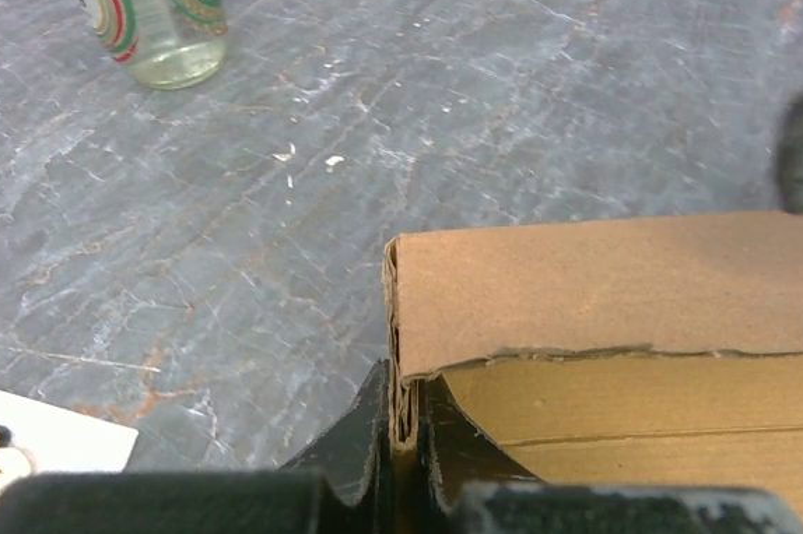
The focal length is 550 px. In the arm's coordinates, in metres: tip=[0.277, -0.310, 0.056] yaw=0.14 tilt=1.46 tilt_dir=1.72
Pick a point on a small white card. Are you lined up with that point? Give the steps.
Small white card: at (60, 441)
Spot straight below the gripper: (407, 377)
Offset right in the image: about -0.125 m
Offset up in the image: about 0.001 m
Image right, in the arm's axes = (cos(yaw), sin(yaw)) = (cos(0.14), sin(0.14)) = (0.990, 0.140)
Image up, in the arm's axes = (-sin(yaw), cos(yaw)) = (-0.140, 0.990)
Move = offset right * image right + offset up * image up = -0.125 * (0.990, 0.140) + 0.001 * (-0.140, 0.990) = (-0.124, -0.017) m
Target = tip + move = (0.277, -0.310) + (-0.124, -0.017) = (0.153, -0.327) m
Distance to move = sqrt((-0.124)^2 + (-0.017)^2) = 0.125 m
Lined up (within 0.02 m)? 0.125 >= 0.02, so no
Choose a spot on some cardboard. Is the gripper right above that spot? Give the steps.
Cardboard: at (676, 350)
Spot straight below the gripper: (407, 377)
Offset right in the image: about 0.046 m
Offset up in the image: about -0.025 m (measured parallel to the ground, though from here the point appears above the landing spot)
Image right, in the arm's axes = (cos(yaw), sin(yaw)) = (cos(0.14), sin(0.14)) = (0.990, 0.140)
Image up, in the arm's axes = (-sin(yaw), cos(yaw)) = (-0.140, 0.990)
Move = offset right * image right + offset up * image up = 0.046 * (0.990, 0.140) + (-0.025) * (-0.140, 0.990) = (0.049, -0.018) m
Target = tip + move = (0.277, -0.310) + (0.049, -0.018) = (0.326, -0.328) m
Distance to move = sqrt(0.049^2 + (-0.018)^2) = 0.052 m
Lined up (within 0.02 m)? 0.052 >= 0.02, so no
